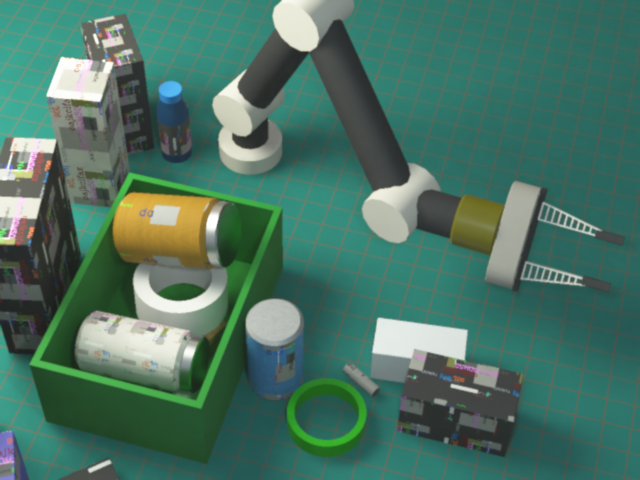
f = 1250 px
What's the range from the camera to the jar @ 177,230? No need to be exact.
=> approximately 5 feet
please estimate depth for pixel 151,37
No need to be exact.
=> approximately 6 feet
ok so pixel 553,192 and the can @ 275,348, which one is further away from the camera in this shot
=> pixel 553,192
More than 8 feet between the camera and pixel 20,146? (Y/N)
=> N
